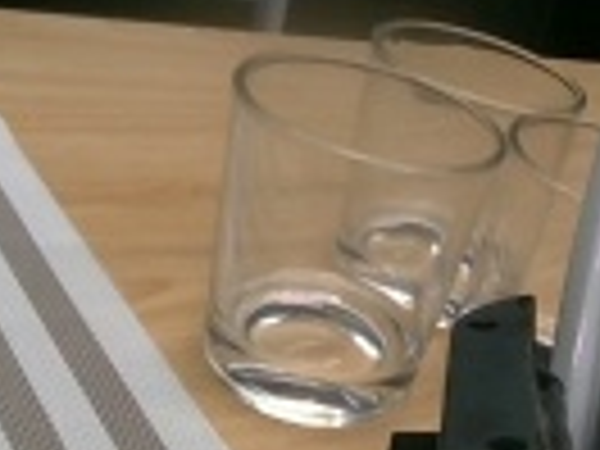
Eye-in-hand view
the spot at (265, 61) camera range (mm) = 278
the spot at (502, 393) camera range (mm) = 85
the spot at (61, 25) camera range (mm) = 507
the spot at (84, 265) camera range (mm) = 325
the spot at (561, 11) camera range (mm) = 1523
